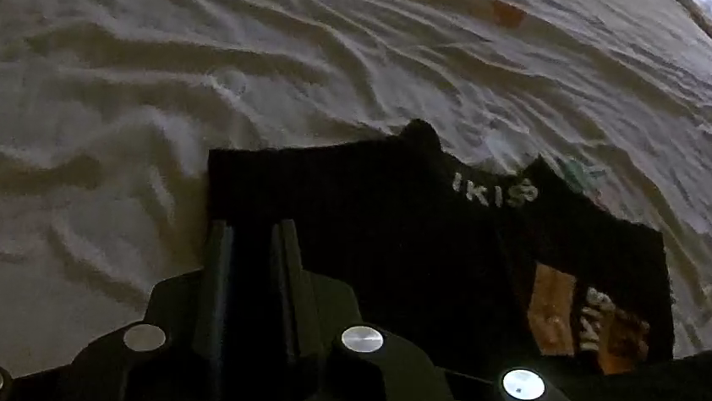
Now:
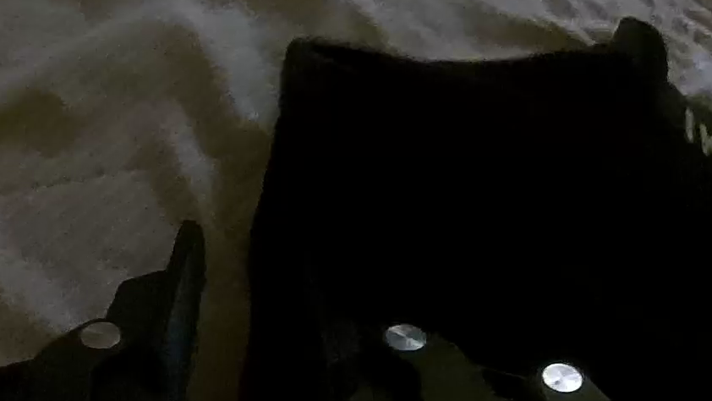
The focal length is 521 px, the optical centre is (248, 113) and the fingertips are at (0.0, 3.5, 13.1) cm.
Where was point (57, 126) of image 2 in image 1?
[93, 173]
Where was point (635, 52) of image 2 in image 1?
[409, 139]
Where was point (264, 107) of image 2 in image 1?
[197, 168]
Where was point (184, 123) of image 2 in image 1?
[158, 176]
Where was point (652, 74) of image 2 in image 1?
[424, 152]
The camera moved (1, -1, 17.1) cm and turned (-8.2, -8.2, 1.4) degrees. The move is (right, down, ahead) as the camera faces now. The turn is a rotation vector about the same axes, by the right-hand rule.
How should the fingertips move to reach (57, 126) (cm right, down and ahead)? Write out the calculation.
Match in image 1: (93, 173)
Lens distortion: small
Corrected for the turn = (93, 173) rotated by (8.2, 8.2, -1.4) degrees = (173, 100)
Disparity in x = 173 - 57 = 116 px
Pixels from centre = 173 - 248 = -75 px
Depth = (focal length × move right - pixels from centre × move ahead) / disparity = (521 × 1 - (-75) × 17.1) / 116 = (521 - (-1282.5)) / 116 = 1803.5 / 116 = 15.5 cm
Right of the camera ≈ -6.0 cm
Down from the camera ≈ 0.4 cm
From the fingertips = (right, down, depth) - fingertips = (-6.0, 0.4, 15.5) - (0.0, 3.5, 13.1) = (-6.0, -3.1, 2.4) cm
Is that point where the fingertips would close? no
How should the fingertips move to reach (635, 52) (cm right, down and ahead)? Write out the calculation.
Match in image 1: (409, 139)
Lens distortion: too large to triangulate
Estimated depth ≈ 16.7 cm
Right of the camera ≈ 15.6 cm
Down from the camera ≈ -2.5 cm
From the fingertips = (right, down, depth) - fingertips = (15.6, -2.5, 16.7) - (0.0, 3.5, 13.1) = (15.6, -6.0, 3.6) cm
Is that point where the fingertips would close? no
